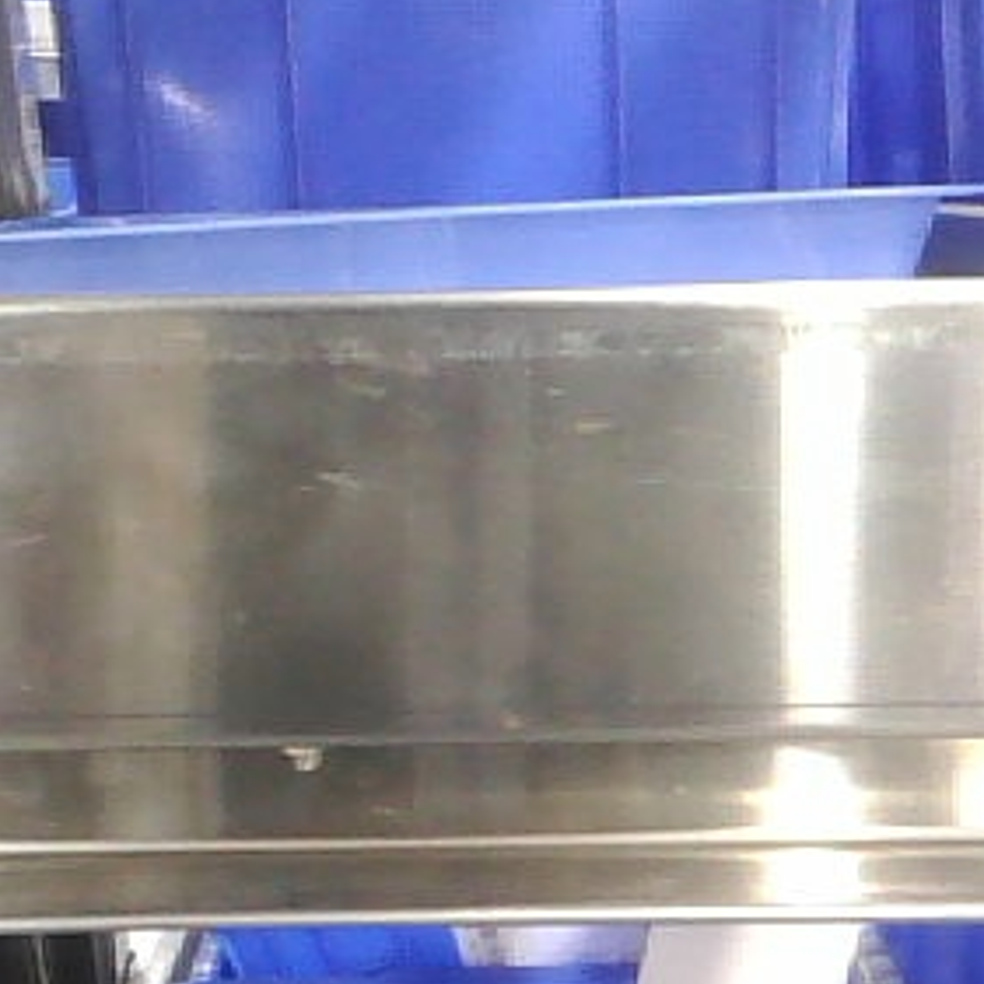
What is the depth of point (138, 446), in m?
0.255
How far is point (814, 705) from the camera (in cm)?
26.4
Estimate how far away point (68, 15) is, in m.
0.732
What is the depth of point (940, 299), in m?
0.250
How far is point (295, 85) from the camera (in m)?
0.729
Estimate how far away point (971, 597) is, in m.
0.259
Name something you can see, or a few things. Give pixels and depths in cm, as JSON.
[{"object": "blue plastic tray", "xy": [730, 239], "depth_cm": 49.0}]
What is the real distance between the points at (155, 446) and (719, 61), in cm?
54.5
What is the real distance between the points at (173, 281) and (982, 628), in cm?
30.9
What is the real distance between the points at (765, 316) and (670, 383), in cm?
1.7
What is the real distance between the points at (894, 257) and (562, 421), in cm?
27.8
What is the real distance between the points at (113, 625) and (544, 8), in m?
0.542
